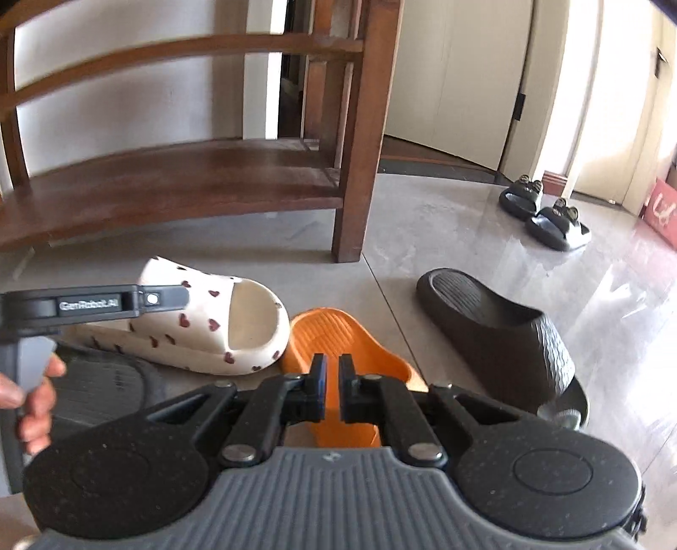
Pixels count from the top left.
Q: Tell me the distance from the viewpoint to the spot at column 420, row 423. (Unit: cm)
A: 6.9 centimetres or so.
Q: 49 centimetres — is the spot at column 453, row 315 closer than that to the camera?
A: Yes
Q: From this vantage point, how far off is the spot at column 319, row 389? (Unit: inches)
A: About 3.8 inches from the camera.
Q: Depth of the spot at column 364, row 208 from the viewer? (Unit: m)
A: About 0.389 metres.
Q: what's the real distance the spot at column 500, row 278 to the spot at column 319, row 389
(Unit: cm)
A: It comes to 45.7 centimetres.
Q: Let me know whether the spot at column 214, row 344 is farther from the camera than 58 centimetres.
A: No
